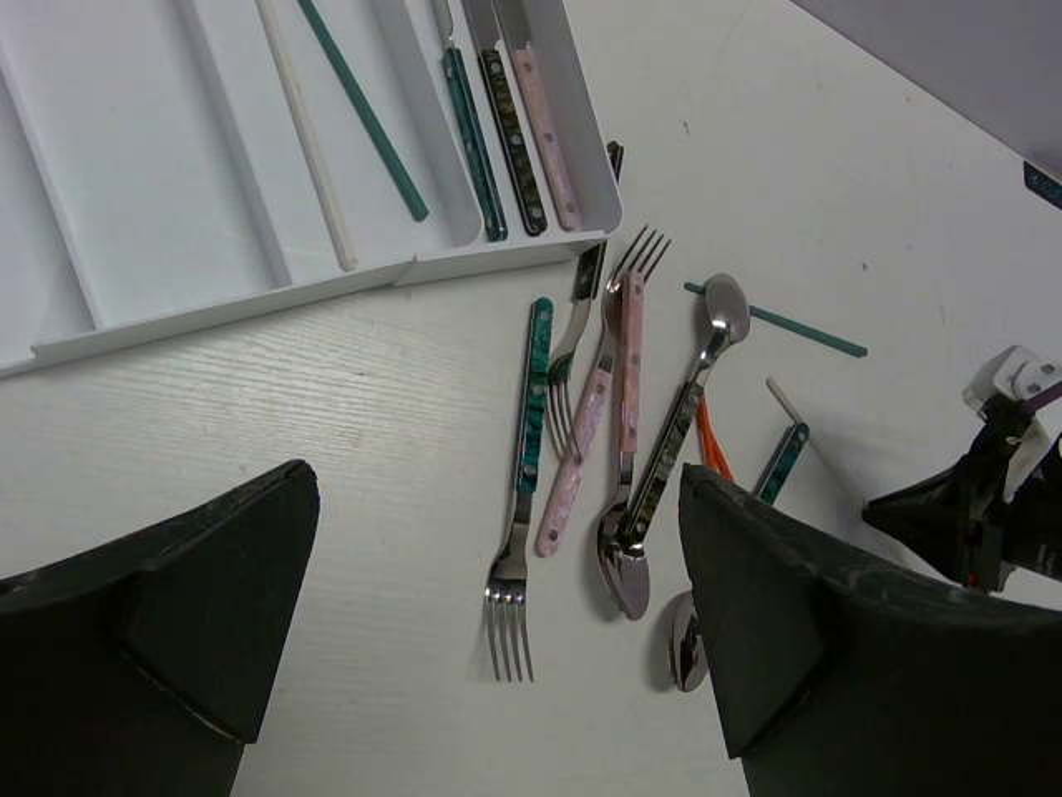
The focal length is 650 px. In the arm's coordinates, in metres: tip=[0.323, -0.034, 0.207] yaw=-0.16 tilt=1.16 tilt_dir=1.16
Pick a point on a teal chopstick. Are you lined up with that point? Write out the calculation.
Teal chopstick: pixel (359, 100)
Spot straight below the gripper: (316, 511)
Error right in the picture ≈ 0.003 m
Error up in the picture ≈ 0.217 m
Picture right, in the arm's axes = (cos(yaw), sin(yaw)) = (cos(-0.16), sin(-0.16)) = (0.987, -0.159)
Picture up, in the arm's axes = (-sin(yaw), cos(yaw)) = (0.159, 0.987)
Move = error right × picture right + error up × picture up = 0.003 × (0.987, -0.159) + 0.217 × (0.159, 0.987) = (0.037, 0.214) m
Target = tip + move = (0.323, -0.034) + (0.037, 0.214) = (0.360, 0.180) m
Distance to move = √(0.037² + 0.214²) = 0.217 m
Lined up (within 0.02 m)? 0.217 ≥ 0.02, so no
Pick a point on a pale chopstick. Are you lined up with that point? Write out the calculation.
Pale chopstick: pixel (311, 148)
Spot straight below the gripper: (316, 511)
Error right in the picture ≈ -0.018 m
Error up in the picture ≈ 0.183 m
Picture right, in the arm's axes = (cos(yaw), sin(yaw)) = (cos(-0.16), sin(-0.16)) = (0.987, -0.159)
Picture up, in the arm's axes = (-sin(yaw), cos(yaw)) = (0.159, 0.987)
Move = error right × picture right + error up × picture up = -0.018 × (0.987, -0.159) + 0.183 × (0.159, 0.987) = (0.011, 0.183) m
Target = tip + move = (0.323, -0.034) + (0.011, 0.183) = (0.334, 0.149) m
Distance to move = √(0.011² + 0.183²) = 0.183 m
Lined up (within 0.02 m)? 0.183 ≥ 0.02, so no
